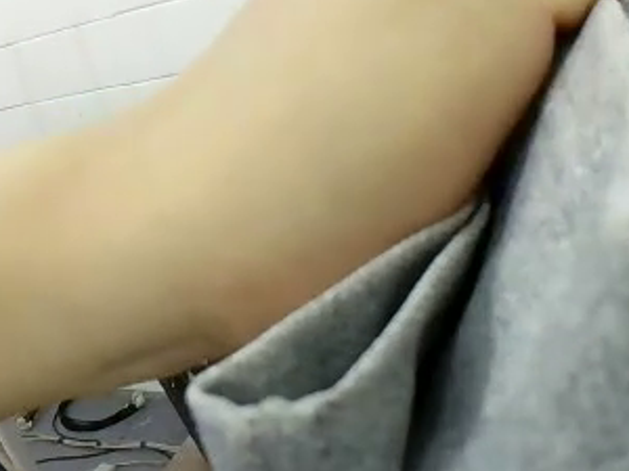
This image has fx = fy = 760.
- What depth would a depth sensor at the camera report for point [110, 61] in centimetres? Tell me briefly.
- 199 cm from the camera.
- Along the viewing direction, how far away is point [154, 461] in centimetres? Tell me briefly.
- Approximately 204 cm.
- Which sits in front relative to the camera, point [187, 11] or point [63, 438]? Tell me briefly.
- Point [187, 11] is closer to the camera.
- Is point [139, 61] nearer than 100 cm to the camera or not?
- no
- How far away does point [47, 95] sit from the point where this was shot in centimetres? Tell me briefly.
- I'd say 211 cm.
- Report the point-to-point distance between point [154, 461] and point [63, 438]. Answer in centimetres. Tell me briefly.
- Around 36 cm.
